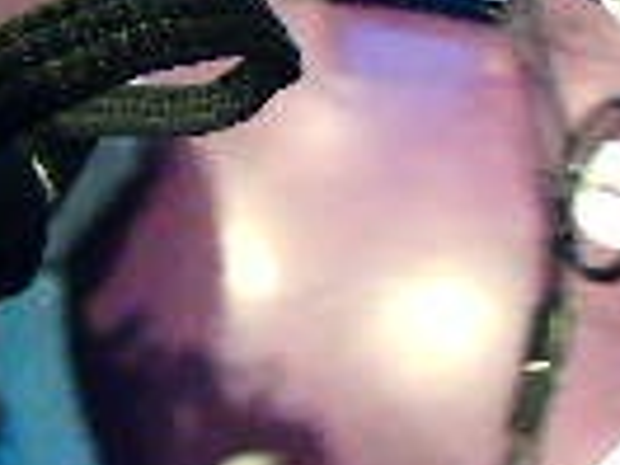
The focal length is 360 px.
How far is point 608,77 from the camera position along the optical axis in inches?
7.60

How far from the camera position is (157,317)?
0.163 metres

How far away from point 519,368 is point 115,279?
19.3cm

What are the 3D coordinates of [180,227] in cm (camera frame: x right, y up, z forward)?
(-6.0, 0.3, 17.5)

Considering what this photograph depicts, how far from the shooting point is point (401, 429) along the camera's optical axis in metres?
0.136

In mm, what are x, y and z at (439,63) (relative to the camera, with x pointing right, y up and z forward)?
(67, 100, 195)

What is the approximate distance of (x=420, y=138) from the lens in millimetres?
179

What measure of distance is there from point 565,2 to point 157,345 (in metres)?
0.351

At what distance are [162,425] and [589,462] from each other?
0.681 feet

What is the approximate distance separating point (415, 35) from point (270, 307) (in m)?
0.175

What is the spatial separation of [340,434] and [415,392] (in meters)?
0.037

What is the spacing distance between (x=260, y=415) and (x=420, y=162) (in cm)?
13.8

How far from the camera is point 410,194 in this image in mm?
170

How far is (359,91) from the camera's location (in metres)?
0.191

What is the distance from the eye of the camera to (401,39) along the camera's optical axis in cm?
20.2

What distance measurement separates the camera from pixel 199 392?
0.151 meters

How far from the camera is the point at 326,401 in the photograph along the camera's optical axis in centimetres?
14.4

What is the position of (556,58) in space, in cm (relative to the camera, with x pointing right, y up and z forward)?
(15.0, 12.6, 19.6)
